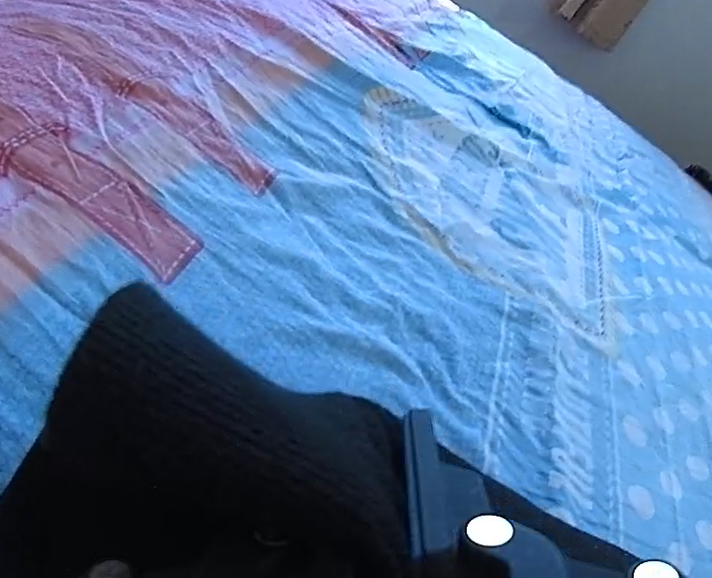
Of the surface at x=666, y=424 and the surface at x=563, y=178, which sits deeper in the scene?
The surface at x=563, y=178

distance from camera to the bed seen at x=312, y=217? (in centimetres)
39.1 centimetres

is the camera less than 21 centimetres away from the surface at x=558, y=328
Write 1 for yes and 0 for no.
0

